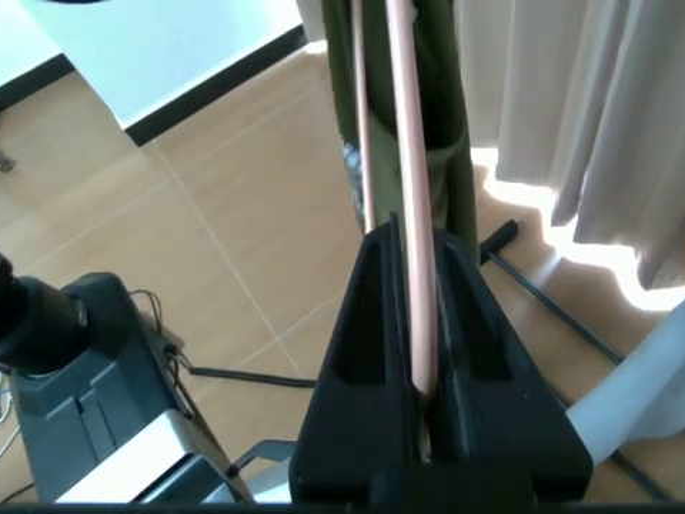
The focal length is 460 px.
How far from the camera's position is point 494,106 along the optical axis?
42.87 inches

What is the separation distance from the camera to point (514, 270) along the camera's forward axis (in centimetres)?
111.1

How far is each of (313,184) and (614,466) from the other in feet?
3.632

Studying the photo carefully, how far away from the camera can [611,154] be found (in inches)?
33.91

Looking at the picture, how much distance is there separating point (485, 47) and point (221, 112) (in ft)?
3.890

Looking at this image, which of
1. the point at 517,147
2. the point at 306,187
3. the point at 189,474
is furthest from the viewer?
the point at 306,187

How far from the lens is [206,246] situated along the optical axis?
5.044ft

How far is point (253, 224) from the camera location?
1.519m

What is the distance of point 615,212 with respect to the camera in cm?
97.5

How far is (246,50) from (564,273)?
1531 millimetres

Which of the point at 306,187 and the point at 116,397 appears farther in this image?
the point at 306,187

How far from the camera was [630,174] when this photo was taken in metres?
0.875

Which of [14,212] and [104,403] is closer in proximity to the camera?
[104,403]

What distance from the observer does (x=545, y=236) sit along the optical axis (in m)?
1.129

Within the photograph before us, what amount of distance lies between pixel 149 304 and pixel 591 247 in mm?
1277

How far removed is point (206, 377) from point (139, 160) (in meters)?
1.003

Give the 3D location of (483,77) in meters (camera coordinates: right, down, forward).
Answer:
(0.321, -0.407, 1.038)

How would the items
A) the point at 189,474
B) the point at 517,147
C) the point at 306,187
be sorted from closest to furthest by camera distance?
the point at 189,474
the point at 517,147
the point at 306,187

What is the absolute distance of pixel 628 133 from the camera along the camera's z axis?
2.628 ft

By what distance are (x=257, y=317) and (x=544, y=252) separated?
2.595 feet

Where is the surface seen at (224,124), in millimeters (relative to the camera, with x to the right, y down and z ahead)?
(-446, -503, 1812)

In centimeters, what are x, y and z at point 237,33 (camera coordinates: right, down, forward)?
(-41.1, -88.2, 186.7)

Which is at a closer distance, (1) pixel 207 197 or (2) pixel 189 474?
(2) pixel 189 474
